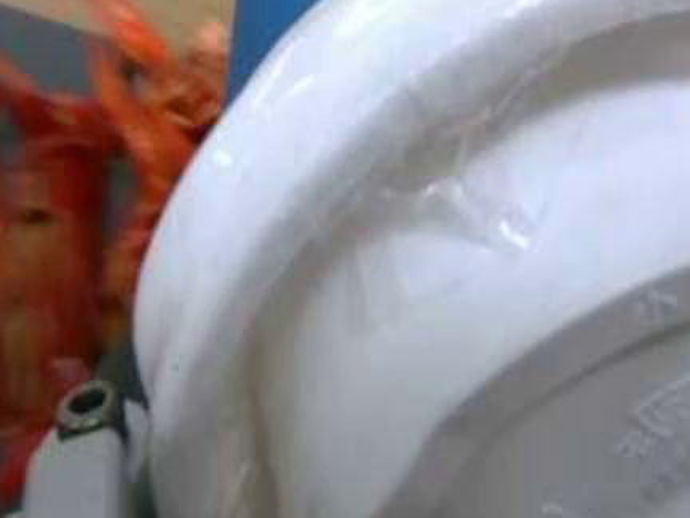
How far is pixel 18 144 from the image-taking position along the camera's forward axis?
1.025 ft

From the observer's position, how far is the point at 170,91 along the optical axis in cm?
32.0

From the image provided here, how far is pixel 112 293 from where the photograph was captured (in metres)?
0.272

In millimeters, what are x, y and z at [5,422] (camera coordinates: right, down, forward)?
(-99, 36, 257)

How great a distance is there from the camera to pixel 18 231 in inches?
11.11

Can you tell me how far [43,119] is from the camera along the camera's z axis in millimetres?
317

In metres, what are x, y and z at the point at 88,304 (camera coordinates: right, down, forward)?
(-0.080, 0.011, 0.270)

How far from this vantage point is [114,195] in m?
0.305

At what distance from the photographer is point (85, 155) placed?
1.002ft

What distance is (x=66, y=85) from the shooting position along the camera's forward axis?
1.156ft

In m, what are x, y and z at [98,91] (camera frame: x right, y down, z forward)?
(-0.094, -0.049, 0.323)

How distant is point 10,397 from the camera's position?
25.8 centimetres
